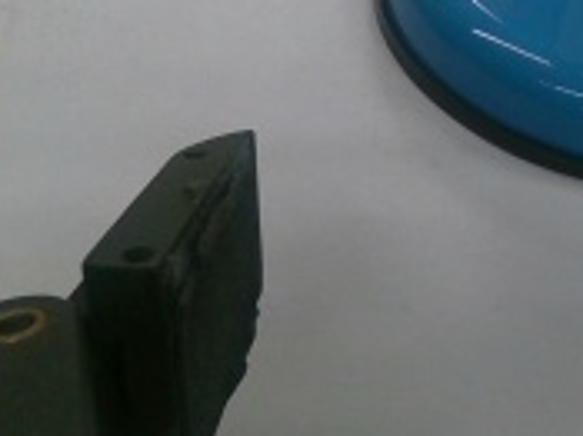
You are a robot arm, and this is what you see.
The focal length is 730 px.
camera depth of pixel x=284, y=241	170 millimetres
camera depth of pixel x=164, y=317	71 millimetres
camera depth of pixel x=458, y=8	188 millimetres
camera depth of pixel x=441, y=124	193 millimetres
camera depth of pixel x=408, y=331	157 millimetres
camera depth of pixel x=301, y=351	154 millimetres
